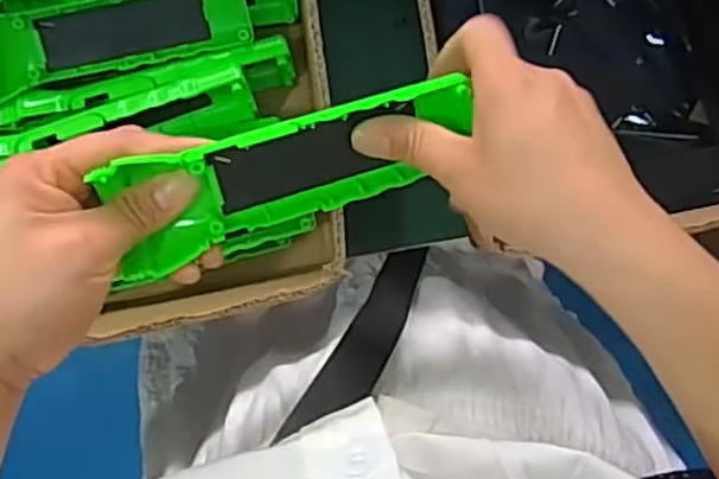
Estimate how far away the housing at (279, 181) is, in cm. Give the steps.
Edge pixels: (95, 196), (472, 98)
Actual size ≈ 16.5 cm
Apparent size = sqrt((472 - 95)^2 + (196 - 98)^2) = 390 px
Focal length ≈ 790 px
Depth = focal length * actual size / apparent size = 790 * 16.5 / 390 = 33.4 cm
